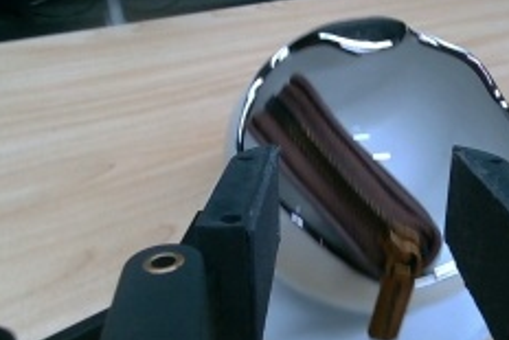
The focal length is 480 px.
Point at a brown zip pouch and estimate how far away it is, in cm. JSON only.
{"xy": [387, 233], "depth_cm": 13.9}
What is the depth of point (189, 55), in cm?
39.5
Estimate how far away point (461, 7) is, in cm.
52.1
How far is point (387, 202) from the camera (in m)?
0.143
